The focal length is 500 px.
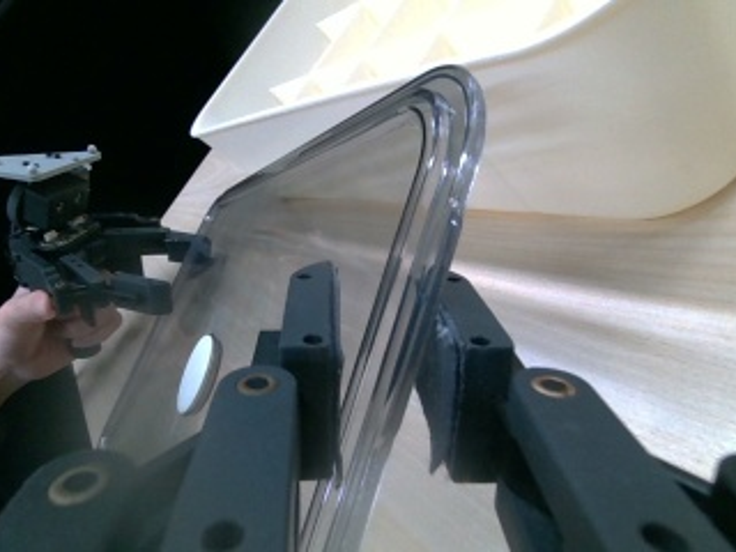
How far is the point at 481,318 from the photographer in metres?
0.085

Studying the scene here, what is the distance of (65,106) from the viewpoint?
3.490ft

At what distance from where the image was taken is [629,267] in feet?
0.506

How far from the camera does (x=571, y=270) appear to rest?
16.6cm

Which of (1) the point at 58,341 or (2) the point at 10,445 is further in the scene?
(2) the point at 10,445

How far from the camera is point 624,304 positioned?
14.8 centimetres

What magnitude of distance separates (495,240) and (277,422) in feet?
0.487

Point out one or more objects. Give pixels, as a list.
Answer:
- lid (286, 238)
- disc (198, 373)

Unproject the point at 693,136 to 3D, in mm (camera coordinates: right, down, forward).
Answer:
(82, -35, 131)

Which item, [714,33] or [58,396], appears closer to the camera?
[714,33]

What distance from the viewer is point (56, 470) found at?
56 mm

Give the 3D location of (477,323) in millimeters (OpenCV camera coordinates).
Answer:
(18, 8, 83)

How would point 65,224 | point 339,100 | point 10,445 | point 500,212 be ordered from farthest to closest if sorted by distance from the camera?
point 10,445 → point 65,224 → point 500,212 → point 339,100

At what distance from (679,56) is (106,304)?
318 millimetres

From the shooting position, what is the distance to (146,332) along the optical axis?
0.408 metres

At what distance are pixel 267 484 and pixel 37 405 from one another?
0.477m

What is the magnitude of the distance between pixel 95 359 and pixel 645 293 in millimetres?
456

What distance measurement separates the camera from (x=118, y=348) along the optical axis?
43.1 centimetres
